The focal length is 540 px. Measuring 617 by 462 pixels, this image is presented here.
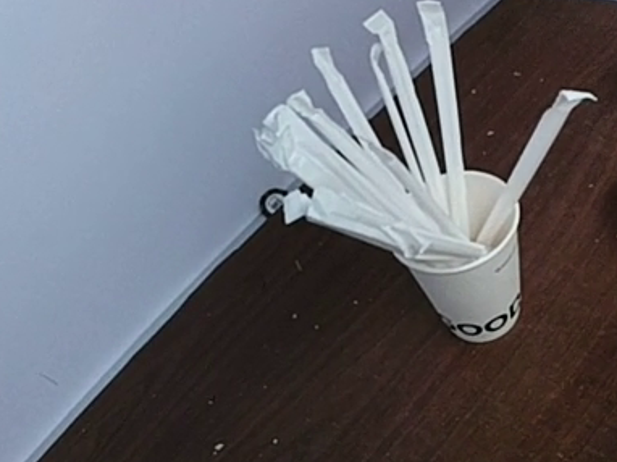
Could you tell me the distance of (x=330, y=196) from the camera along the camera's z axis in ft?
0.805

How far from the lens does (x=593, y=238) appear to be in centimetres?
41.0

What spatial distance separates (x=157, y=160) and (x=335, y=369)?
28.1cm

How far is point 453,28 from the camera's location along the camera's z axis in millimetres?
750

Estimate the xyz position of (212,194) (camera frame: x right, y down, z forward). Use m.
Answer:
(-0.107, -0.041, 0.601)

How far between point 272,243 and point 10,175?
279 millimetres

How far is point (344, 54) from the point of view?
0.648 metres

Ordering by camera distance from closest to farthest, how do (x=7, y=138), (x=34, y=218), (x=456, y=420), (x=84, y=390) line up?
(x=456, y=420), (x=7, y=138), (x=34, y=218), (x=84, y=390)

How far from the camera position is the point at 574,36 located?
1.993 ft

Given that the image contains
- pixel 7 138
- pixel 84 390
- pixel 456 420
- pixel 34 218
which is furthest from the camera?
pixel 84 390

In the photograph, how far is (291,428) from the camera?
0.418 m

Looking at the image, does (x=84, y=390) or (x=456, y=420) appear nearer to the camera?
(x=456, y=420)

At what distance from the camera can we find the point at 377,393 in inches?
16.00

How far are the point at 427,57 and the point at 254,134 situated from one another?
29.1 centimetres

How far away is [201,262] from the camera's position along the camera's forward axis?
0.618 m

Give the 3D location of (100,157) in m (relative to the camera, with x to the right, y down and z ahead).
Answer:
(-0.205, -0.074, 0.508)

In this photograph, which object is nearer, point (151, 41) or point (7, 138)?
point (7, 138)

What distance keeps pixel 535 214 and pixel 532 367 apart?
0.499 feet

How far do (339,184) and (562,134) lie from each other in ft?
1.082

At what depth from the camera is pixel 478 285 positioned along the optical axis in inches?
13.12

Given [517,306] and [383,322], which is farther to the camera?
[383,322]

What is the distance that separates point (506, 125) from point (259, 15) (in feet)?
0.958

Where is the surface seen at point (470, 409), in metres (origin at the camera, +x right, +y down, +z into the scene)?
(0.116, 0.127, 0.363)
